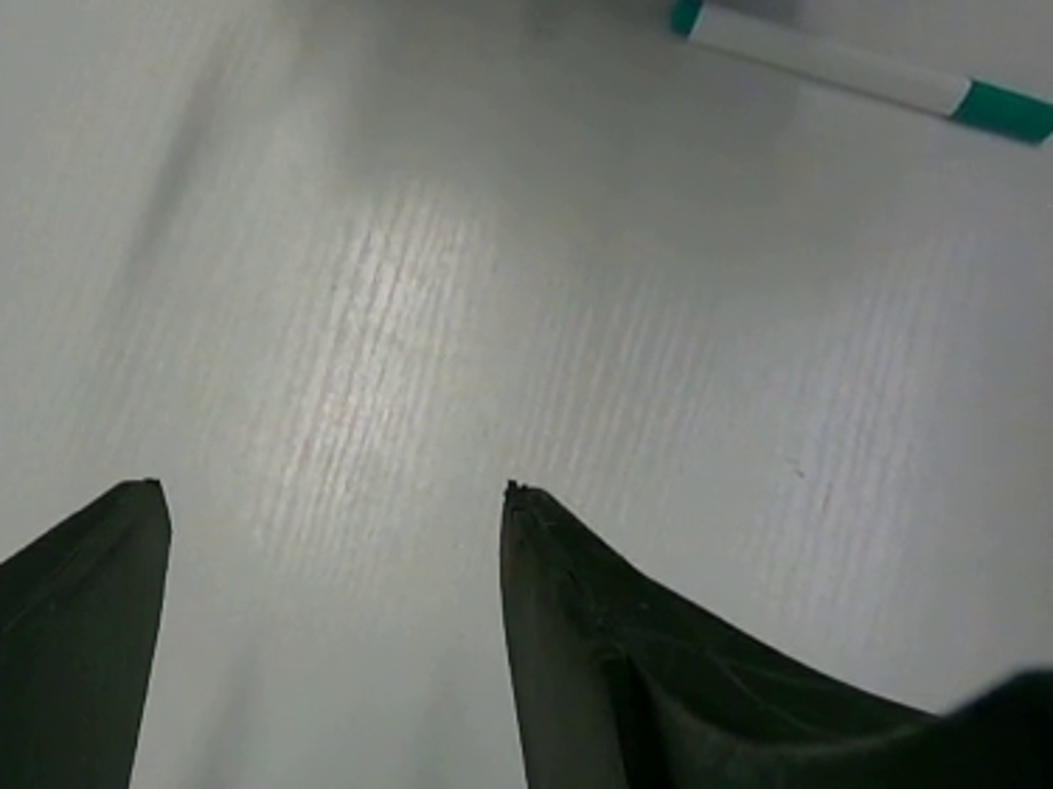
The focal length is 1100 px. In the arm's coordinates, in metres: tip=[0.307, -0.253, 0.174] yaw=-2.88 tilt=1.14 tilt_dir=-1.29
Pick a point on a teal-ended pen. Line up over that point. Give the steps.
Teal-ended pen: pixel (970, 102)
Where the gripper would land: (366, 600)
Error right in the picture ≈ 0.189 m
Error up in the picture ≈ 0.150 m
Picture right, in the arm's axes = (cos(yaw), sin(yaw)) = (cos(-2.88), sin(-2.88)) = (-0.966, -0.259)
Picture up, in the arm's axes = (-sin(yaw), cos(yaw)) = (0.259, -0.966)
Move = error right × picture right + error up × picture up = 0.189 × (-0.966, -0.259) + 0.150 × (0.259, -0.966) = (-0.144, -0.194) m
Target = tip + move = (0.307, -0.253) + (-0.144, -0.194) = (0.163, -0.447) m
Length of the move = √((-0.144)² + (-0.194)²) = 0.242 m
Lined up before the move (within 0.02 m)? 0.242 ≥ 0.02, so no
